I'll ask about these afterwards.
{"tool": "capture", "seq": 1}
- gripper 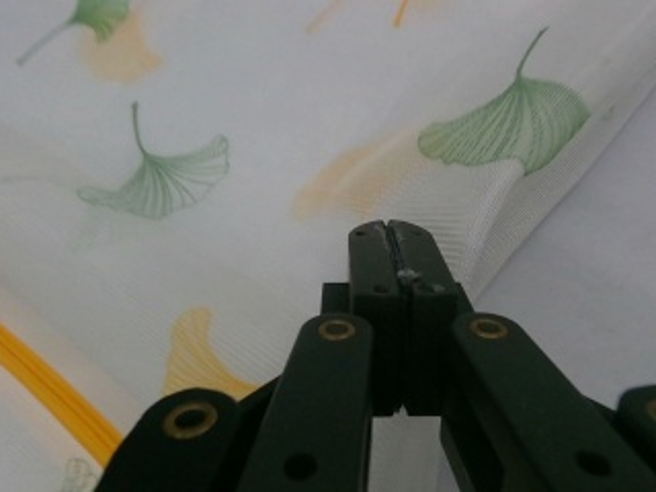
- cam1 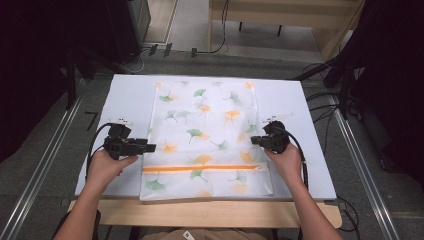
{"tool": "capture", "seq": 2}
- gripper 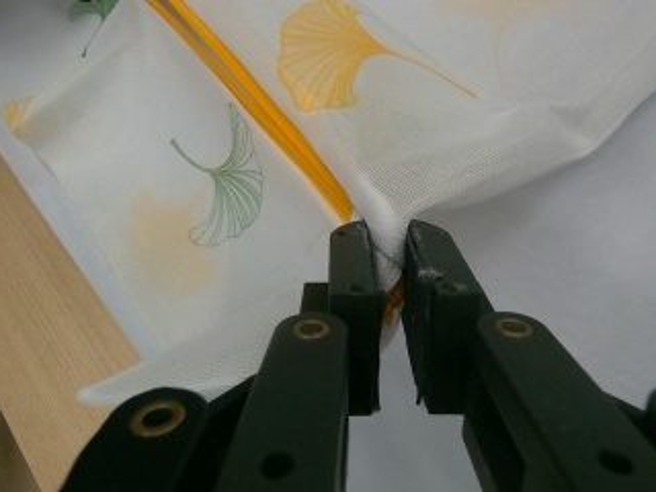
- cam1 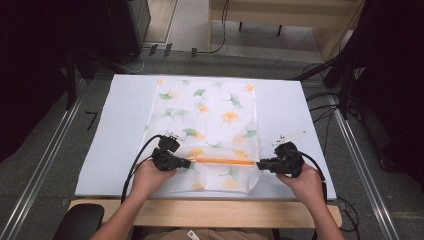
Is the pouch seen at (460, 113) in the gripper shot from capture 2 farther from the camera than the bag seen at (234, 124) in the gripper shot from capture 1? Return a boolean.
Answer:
false
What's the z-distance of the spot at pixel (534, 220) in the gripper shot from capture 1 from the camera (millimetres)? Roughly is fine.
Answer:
roughly 118 millimeters
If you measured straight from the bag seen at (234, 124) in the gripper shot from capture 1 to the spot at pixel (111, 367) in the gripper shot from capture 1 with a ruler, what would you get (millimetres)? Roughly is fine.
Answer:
roughly 97 millimeters
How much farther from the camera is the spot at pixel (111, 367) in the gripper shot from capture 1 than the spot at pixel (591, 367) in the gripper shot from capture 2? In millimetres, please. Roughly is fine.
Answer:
30 millimeters
